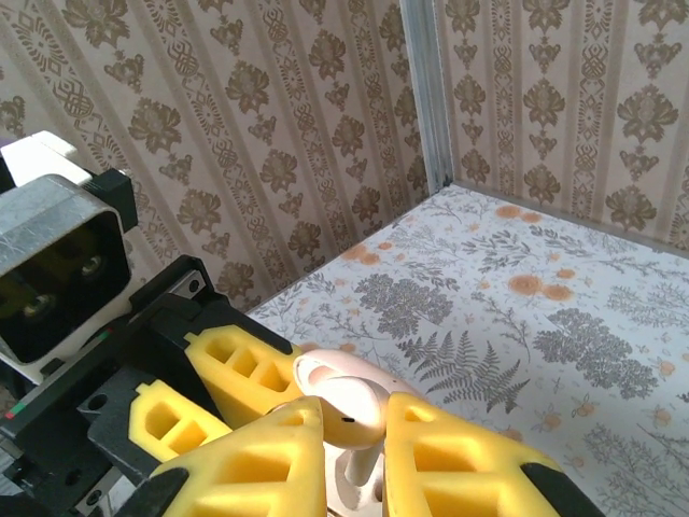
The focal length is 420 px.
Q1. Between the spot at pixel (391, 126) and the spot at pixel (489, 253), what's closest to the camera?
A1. The spot at pixel (489, 253)

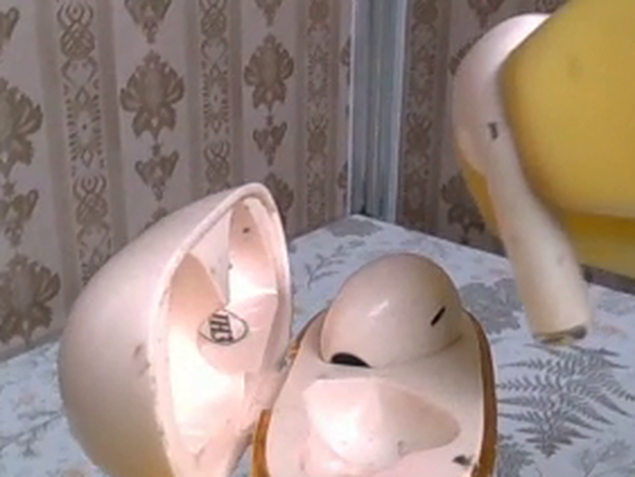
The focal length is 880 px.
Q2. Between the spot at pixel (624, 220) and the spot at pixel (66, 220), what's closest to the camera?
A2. The spot at pixel (624, 220)

